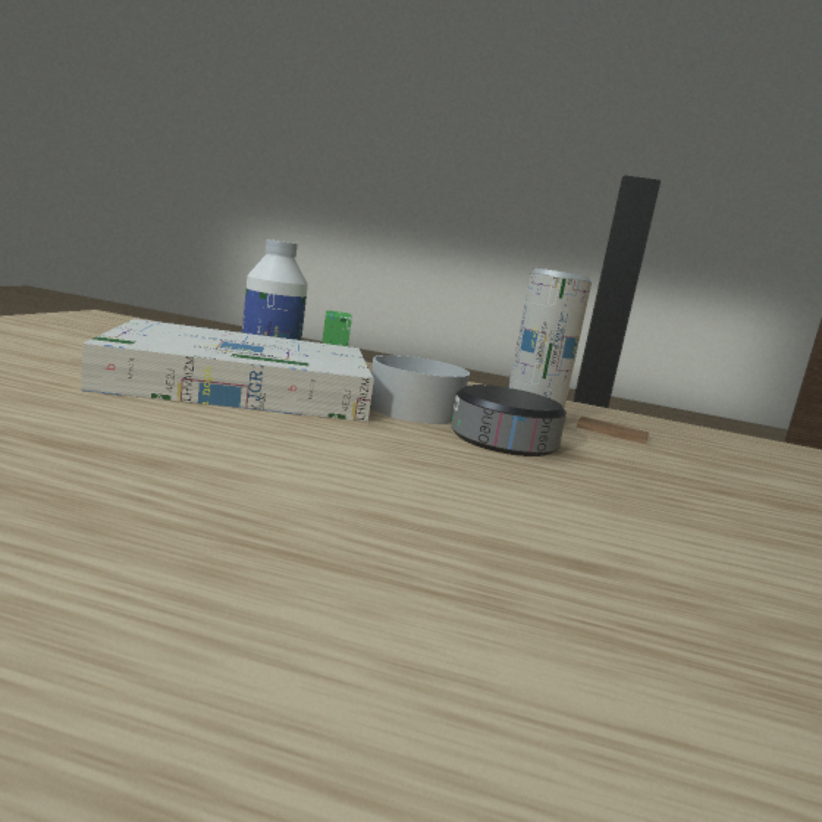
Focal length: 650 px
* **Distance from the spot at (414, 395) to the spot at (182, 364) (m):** 0.174 metres
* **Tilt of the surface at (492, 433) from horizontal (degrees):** 90°
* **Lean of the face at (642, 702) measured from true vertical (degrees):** 90°
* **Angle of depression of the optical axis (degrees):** 13°
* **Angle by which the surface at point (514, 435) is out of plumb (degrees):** 0°
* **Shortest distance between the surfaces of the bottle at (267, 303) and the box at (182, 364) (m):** 0.025 metres
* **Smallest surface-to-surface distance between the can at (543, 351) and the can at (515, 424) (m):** 0.029 metres
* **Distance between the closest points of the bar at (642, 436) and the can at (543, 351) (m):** 0.014 metres
